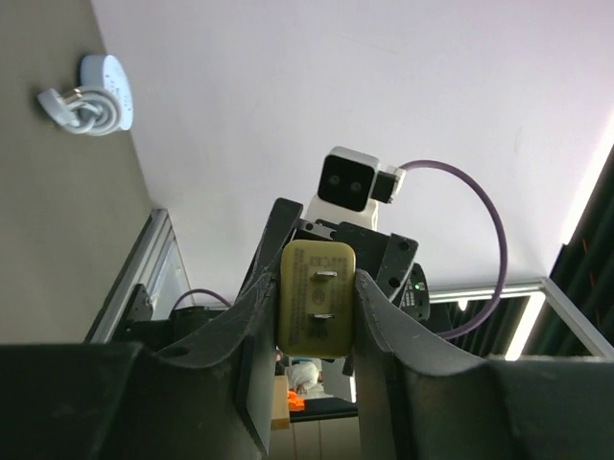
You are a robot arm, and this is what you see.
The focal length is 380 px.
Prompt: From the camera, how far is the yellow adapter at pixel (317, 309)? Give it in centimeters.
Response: 13.0 centimeters.

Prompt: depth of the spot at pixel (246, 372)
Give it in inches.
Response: 3.3 inches.

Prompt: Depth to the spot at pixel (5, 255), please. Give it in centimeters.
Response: 33.5 centimeters.

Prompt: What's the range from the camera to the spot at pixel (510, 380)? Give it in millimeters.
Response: 36 millimeters.

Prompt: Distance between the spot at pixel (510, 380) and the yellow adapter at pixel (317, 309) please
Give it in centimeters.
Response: 9.7 centimeters.

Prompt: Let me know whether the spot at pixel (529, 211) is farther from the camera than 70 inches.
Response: Nope.

